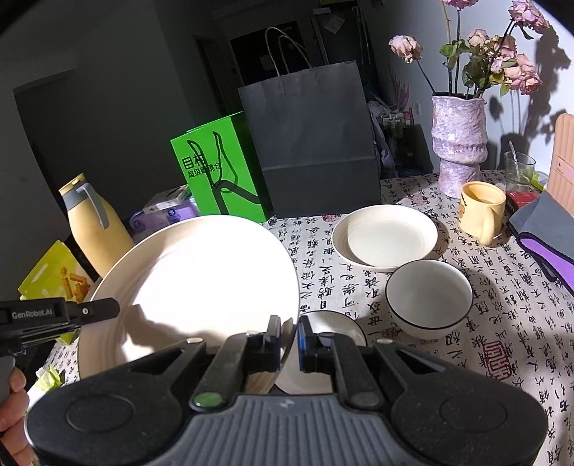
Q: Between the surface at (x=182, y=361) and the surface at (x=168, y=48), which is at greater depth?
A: The surface at (x=168, y=48).
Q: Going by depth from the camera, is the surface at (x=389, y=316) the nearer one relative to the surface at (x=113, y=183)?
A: Yep.
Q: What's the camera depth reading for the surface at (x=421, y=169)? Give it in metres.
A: ~1.80 metres.
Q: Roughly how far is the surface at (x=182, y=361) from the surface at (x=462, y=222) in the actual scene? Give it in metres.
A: ~0.54 metres.
